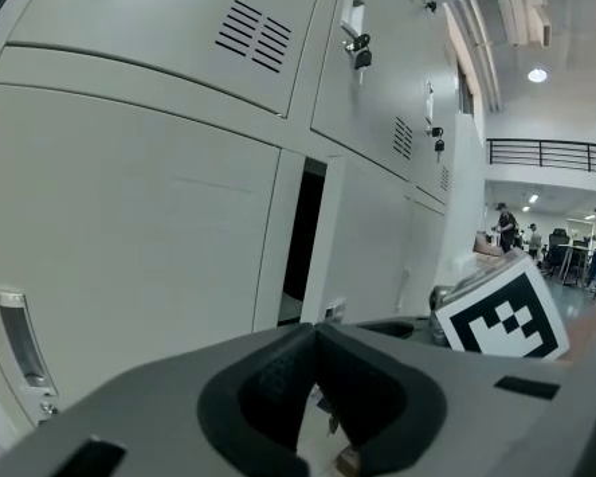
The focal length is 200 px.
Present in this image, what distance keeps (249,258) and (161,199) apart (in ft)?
0.294

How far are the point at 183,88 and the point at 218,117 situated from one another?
1.41 inches

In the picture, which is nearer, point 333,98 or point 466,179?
point 333,98

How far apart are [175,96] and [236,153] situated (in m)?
0.067

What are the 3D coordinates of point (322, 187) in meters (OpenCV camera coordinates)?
(0.028, -0.057, 0.221)

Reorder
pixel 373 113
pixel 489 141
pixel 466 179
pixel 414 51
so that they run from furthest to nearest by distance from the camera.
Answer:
1. pixel 489 141
2. pixel 466 179
3. pixel 414 51
4. pixel 373 113

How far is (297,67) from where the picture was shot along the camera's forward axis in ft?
0.544

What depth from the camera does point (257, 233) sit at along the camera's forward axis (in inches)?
7.35

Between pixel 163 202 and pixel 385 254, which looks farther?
pixel 385 254

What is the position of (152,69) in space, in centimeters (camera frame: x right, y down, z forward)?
(-11.0, -12.0, 10.2)

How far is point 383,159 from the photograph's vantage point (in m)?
0.279

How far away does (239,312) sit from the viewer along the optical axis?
19.4cm

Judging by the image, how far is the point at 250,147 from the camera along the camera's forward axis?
0.163 meters

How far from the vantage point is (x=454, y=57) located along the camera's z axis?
46.2cm

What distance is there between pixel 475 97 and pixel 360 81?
22.518ft

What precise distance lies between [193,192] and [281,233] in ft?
0.294

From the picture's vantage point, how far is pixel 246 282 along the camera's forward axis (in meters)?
0.191

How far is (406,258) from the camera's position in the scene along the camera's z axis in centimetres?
39.7

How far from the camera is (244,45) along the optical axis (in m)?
0.132

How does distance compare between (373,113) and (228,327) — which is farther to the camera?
(373,113)

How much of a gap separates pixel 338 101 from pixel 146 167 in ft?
0.691

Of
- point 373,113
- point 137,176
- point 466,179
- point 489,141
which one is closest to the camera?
point 137,176

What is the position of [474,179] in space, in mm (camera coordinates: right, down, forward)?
(682, -217, 599)
